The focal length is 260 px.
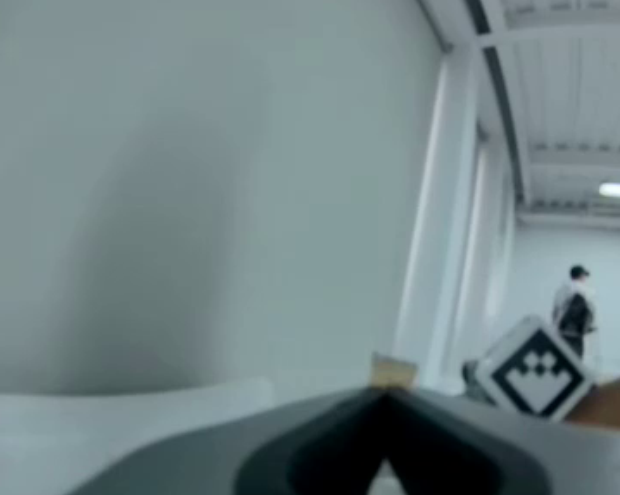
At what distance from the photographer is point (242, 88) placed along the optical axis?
53.2 cm

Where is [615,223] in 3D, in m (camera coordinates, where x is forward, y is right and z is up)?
(1.968, 3.983, 0.398)

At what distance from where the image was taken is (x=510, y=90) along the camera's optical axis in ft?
4.573

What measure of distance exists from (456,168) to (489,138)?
1314 mm

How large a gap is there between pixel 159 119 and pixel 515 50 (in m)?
2.191

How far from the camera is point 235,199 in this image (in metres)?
0.558

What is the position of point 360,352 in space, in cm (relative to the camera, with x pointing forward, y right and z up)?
(91.2, 17.4, -39.3)

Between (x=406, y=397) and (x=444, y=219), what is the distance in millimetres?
1120

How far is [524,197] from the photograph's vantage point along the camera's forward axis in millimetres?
2789

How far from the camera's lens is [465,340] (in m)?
1.686

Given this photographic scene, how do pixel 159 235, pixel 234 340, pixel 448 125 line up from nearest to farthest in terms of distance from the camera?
pixel 159 235, pixel 234 340, pixel 448 125

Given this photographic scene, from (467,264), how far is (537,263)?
240.2 cm

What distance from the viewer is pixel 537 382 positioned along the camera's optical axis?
0.109m

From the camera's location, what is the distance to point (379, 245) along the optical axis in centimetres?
93.6

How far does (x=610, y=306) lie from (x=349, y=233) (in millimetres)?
4236

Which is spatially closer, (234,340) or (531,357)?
(531,357)

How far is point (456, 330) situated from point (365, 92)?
176.2 centimetres

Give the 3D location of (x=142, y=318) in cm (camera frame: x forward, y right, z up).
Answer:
(44.7, -30.6, -12.1)

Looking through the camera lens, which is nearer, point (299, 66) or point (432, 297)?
point (299, 66)

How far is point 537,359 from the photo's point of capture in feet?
0.374

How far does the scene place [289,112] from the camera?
622 mm

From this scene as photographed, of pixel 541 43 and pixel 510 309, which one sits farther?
pixel 510 309

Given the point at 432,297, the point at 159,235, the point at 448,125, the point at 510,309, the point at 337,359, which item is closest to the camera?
the point at 159,235
